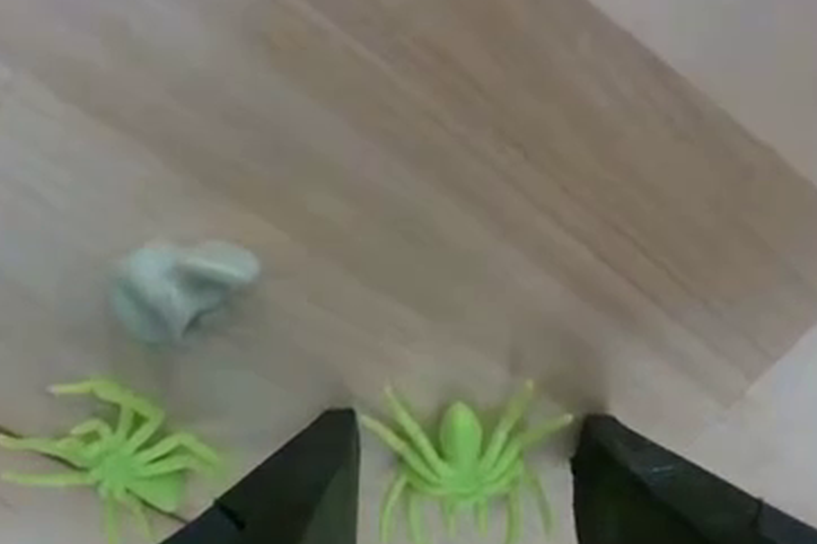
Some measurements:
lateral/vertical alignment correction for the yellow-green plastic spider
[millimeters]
3 left and 0 down

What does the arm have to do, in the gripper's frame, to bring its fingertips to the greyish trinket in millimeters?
40 left, 26 up and 3 back

